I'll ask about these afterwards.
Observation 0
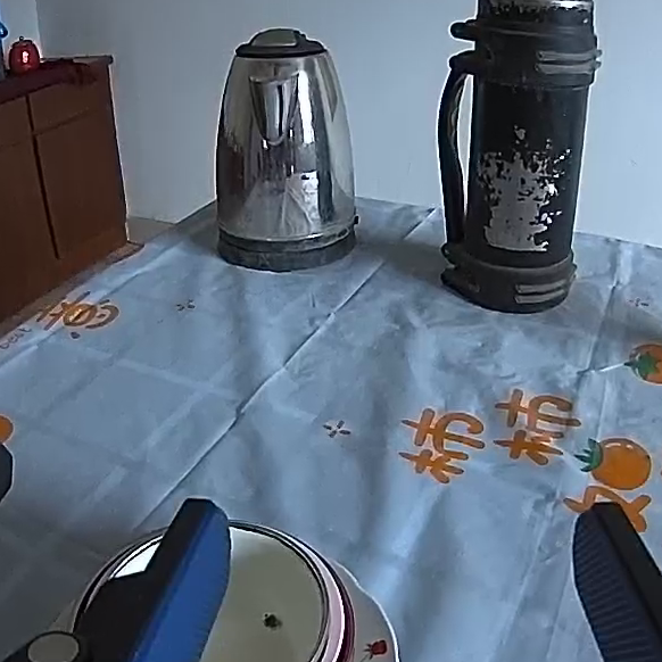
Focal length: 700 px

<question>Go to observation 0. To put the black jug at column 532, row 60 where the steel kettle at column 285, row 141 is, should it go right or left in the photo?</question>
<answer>Left.</answer>
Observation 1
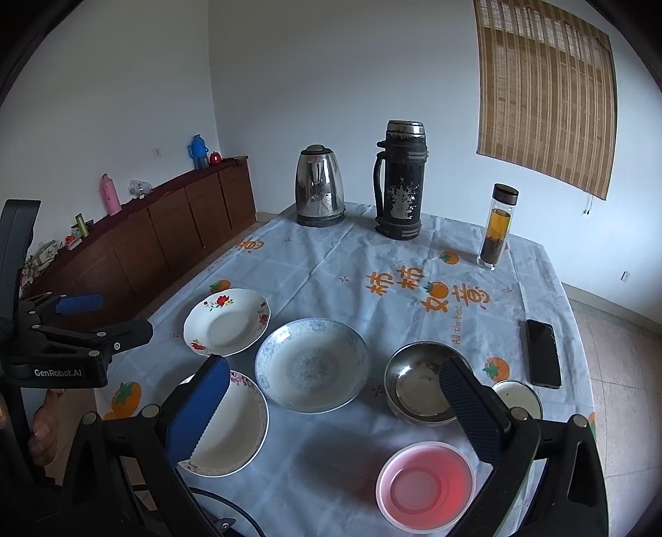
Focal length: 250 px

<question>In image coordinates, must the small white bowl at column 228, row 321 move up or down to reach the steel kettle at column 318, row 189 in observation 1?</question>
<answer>Up.</answer>
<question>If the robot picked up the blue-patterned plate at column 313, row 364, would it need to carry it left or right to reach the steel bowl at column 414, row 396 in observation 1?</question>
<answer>Right.</answer>
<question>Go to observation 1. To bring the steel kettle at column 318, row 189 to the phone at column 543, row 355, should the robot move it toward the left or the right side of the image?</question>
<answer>Right.</answer>
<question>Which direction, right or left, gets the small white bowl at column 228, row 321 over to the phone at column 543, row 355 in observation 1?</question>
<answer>Right.</answer>
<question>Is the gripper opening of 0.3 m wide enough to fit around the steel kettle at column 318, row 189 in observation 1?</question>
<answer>Yes.</answer>
